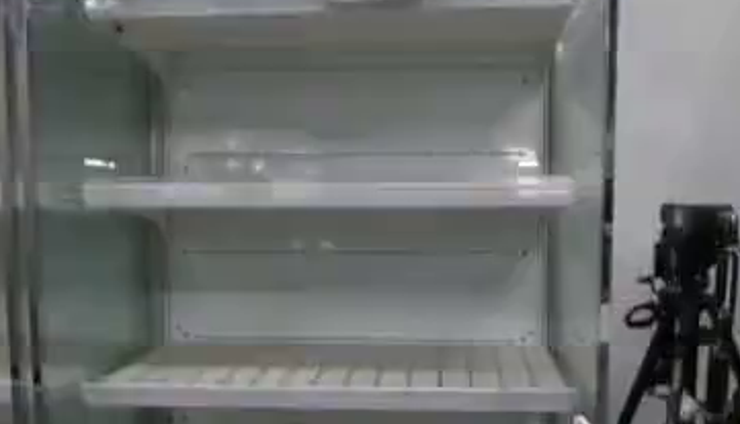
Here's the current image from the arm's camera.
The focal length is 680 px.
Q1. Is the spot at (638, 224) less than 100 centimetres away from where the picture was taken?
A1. No.

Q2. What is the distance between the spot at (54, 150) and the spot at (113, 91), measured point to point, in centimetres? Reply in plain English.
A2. The distance separating the spot at (54, 150) and the spot at (113, 91) is roughly 26.5 centimetres.

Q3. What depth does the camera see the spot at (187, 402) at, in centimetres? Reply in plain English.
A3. The camera sees the spot at (187, 402) at a depth of 121.8 centimetres.

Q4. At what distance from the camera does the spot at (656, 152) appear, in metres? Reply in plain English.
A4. The estimated depth of the spot at (656, 152) from the camera is 1.722 metres.

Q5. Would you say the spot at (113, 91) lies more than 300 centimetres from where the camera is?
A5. No.

